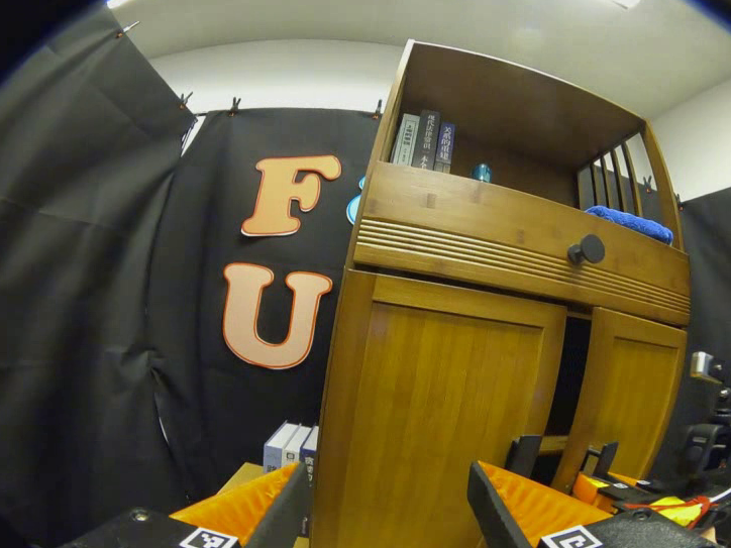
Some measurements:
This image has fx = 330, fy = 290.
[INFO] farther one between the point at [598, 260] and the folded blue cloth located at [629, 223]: folded blue cloth located at [629, 223]
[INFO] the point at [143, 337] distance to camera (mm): 770
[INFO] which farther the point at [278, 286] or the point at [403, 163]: point at [278, 286]
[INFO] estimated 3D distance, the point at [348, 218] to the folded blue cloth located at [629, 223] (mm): 672
